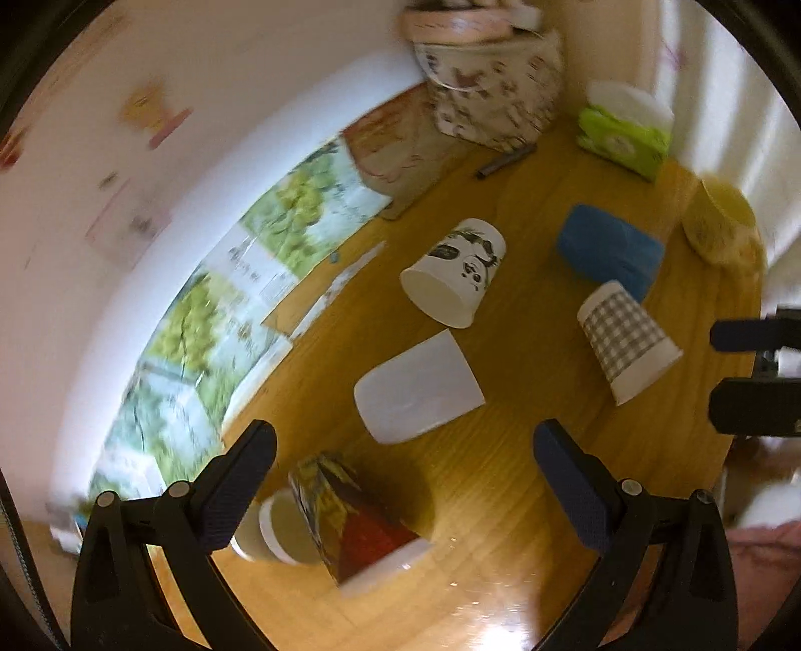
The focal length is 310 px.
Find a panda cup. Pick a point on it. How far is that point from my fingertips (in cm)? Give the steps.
Where the fingertips would meet: at (400, 415), depth ≈ 13.1 cm
Panda cup: at (458, 273), depth ≈ 23.5 cm
Forward = object depth − fingertip depth = 23.5 − 13.1 = 10.4 cm
Right of the fingertips ≈ 4.5 cm
Down from the fingertips ≈ -8.3 cm
Distance = √(forward² + right² + down²) = √(10.4² + 4.5² + (-8.3)²) = 14.0 cm
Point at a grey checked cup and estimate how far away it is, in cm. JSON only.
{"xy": [626, 341], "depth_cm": 18.3}
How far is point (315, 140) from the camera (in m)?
0.293
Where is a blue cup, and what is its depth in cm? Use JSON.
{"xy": [609, 251], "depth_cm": 21.9}
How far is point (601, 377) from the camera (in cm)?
23.1
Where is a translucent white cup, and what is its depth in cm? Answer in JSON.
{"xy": [418, 396], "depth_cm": 22.2}
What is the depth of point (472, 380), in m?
0.215
